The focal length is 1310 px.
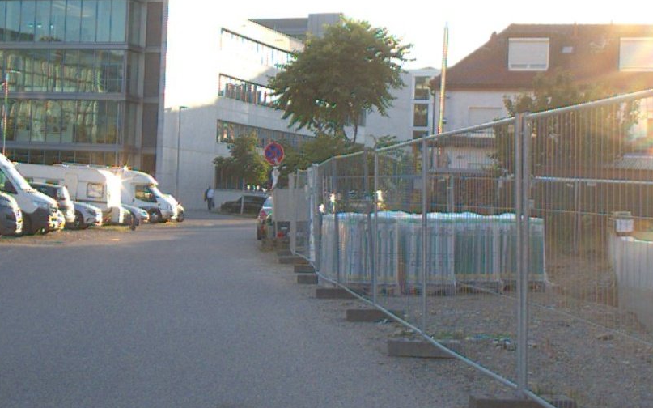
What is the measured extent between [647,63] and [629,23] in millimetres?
3827

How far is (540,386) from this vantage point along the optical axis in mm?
10279

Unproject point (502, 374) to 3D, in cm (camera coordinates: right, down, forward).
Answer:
(148, 137, 1120)

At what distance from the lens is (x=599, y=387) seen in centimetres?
1048

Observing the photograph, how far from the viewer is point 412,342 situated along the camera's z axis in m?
12.3

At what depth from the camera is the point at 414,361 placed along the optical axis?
1198cm

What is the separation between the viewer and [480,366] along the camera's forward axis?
11.6 metres

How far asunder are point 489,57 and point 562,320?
42154 mm

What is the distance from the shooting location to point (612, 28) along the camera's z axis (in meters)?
57.8

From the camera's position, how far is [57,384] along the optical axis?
981cm

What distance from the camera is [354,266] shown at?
65.4 ft

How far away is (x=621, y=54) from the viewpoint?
182 feet

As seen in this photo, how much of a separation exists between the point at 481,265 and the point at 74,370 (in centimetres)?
1157

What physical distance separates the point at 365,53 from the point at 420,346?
25947 mm

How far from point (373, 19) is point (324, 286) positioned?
1822cm

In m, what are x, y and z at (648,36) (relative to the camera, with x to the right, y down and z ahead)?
(13.23, -6.60, 54.99)

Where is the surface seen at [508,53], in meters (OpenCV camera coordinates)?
(7.76, -6.20, 56.75)
